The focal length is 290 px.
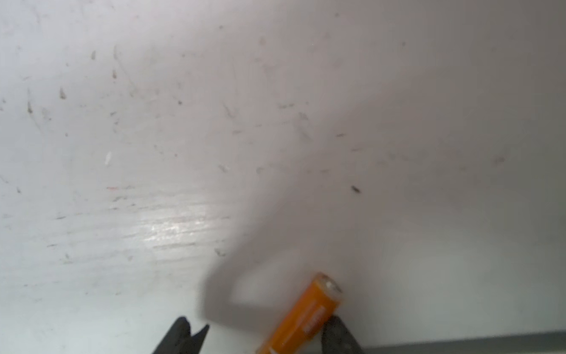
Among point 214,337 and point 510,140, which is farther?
point 214,337

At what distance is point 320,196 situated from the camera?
8.8 cm

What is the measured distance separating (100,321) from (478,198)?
0.444 ft

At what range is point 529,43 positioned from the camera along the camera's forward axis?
0.075m

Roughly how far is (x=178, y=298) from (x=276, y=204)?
5.0 centimetres

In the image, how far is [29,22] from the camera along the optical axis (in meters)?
0.081

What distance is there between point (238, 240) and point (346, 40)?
2.53 inches

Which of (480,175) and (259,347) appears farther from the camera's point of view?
(259,347)

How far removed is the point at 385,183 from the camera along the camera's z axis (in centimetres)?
8.6

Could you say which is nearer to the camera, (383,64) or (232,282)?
(383,64)

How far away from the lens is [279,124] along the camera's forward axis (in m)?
0.084

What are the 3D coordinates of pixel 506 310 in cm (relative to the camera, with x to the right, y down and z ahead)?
(6.6, 3.7, 9.3)

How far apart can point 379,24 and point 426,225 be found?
54 mm

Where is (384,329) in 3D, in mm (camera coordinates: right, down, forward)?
(33, 46, 98)

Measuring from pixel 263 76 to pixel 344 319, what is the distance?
7.7 cm

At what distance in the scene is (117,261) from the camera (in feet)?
0.327

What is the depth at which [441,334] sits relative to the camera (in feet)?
0.316

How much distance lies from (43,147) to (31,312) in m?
0.067

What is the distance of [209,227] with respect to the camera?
0.094m

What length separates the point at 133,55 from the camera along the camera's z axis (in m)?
0.081

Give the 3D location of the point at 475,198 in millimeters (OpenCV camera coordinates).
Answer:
(53, 5, 85)
